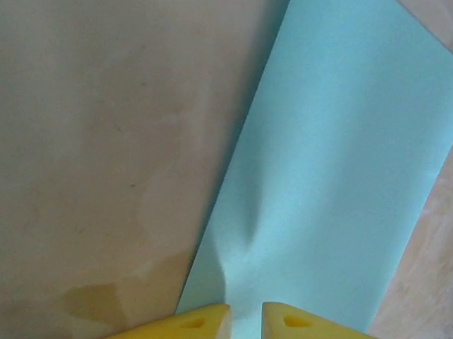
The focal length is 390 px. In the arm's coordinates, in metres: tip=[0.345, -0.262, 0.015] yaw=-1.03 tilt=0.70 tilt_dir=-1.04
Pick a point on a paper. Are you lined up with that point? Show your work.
Paper: pixel (343, 165)
Going straight down, the gripper lands at: (237, 315)
Gap right in the image ≈ 0.035 m
Gap up in the image ≈ 0.031 m
Image right, in the arm's axes = (cos(yaw), sin(yaw)) = (cos(-1.03), sin(-1.03)) = (0.515, -0.857)
Image up, in the arm's axes = (-sin(yaw), cos(yaw)) = (0.857, 0.515)
Move = gap right * image right + gap up * image up = 0.035 * (0.515, -0.857) + 0.031 * (0.857, 0.515) = (0.045, -0.014) m
New position = tip + move = (0.345, -0.262) + (0.045, -0.014) = (0.390, -0.276) m
Distance to move = sqrt(0.045^2 + (-0.014)^2) = 0.047 m
Lined up (within 0.02 m)? 0.047 >= 0.02, so no
